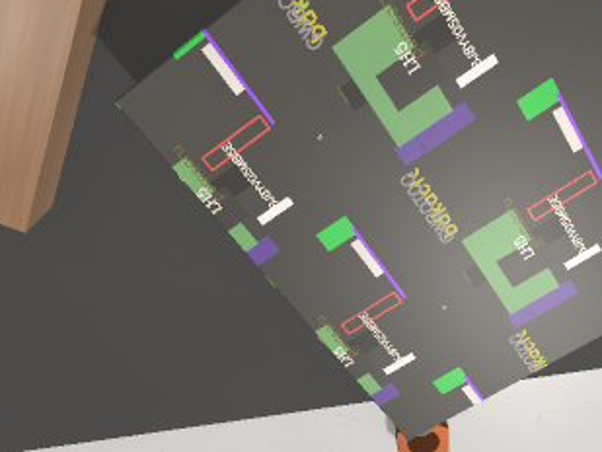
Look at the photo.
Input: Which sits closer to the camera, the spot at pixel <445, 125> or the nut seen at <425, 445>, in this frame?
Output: spot at pixel <445, 125>
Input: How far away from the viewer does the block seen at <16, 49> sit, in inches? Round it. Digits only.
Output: 11
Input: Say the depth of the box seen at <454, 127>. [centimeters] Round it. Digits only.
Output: 27
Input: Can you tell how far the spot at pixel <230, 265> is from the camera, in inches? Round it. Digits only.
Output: 14
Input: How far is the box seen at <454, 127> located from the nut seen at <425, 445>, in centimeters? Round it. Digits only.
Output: 22
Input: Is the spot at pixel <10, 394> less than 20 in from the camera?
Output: Yes.
